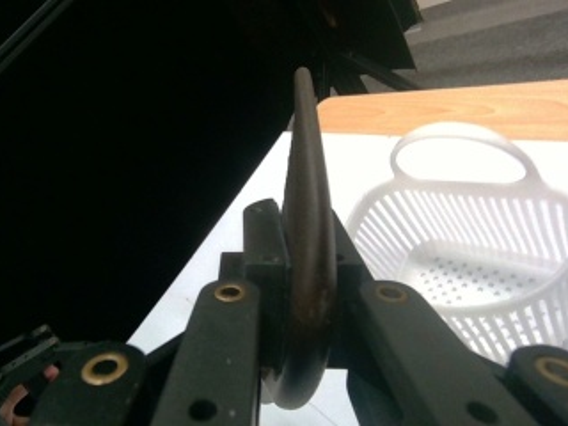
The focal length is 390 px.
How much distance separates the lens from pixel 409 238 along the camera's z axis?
342mm

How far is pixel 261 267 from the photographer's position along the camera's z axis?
0.079 metres

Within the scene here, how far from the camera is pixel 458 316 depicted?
0.724 feet

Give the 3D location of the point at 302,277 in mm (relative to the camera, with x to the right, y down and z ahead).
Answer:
(3, 12, 75)

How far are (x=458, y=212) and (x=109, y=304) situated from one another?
1.140m

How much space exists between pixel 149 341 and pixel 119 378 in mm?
493

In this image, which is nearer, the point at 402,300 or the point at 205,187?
the point at 402,300

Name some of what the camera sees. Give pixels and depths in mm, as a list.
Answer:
- basket (496, 258): 313 mm
- comb (309, 220): 78 mm

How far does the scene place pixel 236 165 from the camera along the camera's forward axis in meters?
1.410

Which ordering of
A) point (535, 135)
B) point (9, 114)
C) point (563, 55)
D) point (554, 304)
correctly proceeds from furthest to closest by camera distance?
1. point (563, 55)
2. point (9, 114)
3. point (535, 135)
4. point (554, 304)

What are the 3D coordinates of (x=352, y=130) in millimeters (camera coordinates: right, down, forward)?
(96, -117, 559)

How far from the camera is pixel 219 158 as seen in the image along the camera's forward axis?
135.2 centimetres

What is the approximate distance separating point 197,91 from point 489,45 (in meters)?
1.067

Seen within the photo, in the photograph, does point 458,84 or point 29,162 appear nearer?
point 29,162

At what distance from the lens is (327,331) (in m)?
0.074

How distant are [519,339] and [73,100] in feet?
3.607

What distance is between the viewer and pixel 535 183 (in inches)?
9.11

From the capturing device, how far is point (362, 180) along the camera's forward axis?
1.502 ft
